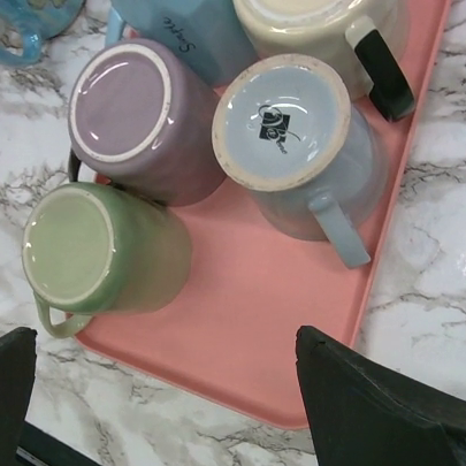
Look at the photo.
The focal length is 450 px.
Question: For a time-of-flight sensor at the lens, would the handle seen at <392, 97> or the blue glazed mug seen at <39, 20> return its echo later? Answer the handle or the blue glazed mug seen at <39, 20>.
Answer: the blue glazed mug

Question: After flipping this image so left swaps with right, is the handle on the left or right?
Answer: left

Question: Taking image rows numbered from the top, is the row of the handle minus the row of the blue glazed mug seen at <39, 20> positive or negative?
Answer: positive

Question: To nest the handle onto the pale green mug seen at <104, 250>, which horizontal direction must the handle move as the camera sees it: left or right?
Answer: left

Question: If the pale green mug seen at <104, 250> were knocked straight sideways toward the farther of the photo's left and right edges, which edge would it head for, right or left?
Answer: right

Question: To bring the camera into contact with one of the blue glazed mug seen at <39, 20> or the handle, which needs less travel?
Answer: the handle

